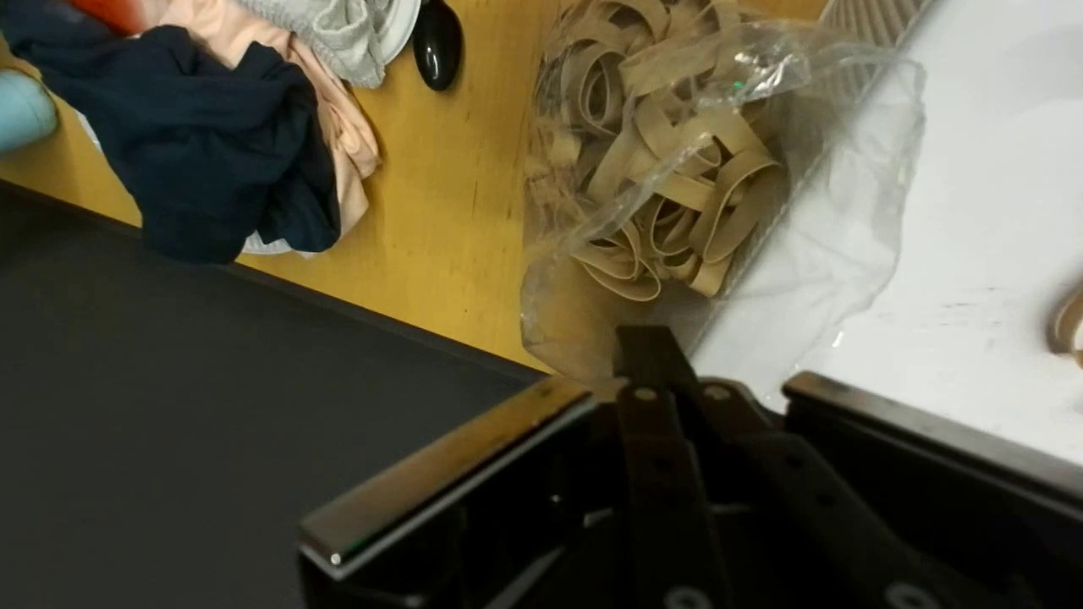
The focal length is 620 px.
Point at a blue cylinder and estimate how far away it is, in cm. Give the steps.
Location: (28, 111)
Endpoints: (28, 76), (28, 143)
Span in pixels = 143 - 76 = 67 px
Physical span ~ 6.4 cm
Depth = focal length * physical span / span in pixels = 620 * 6.4 / 67 = 59.2 cm
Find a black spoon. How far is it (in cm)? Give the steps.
Location: (437, 30)
Endpoints: (413, 45), (462, 45)
Span in pixels = 462 - 413 = 49 px
Physical span ~ 3.4 cm
Depth = focal length * physical span / span in pixels = 620 * 3.4 / 49 = 43.0 cm
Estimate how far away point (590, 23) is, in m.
0.278
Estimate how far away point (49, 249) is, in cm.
66.8
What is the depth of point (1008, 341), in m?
0.257
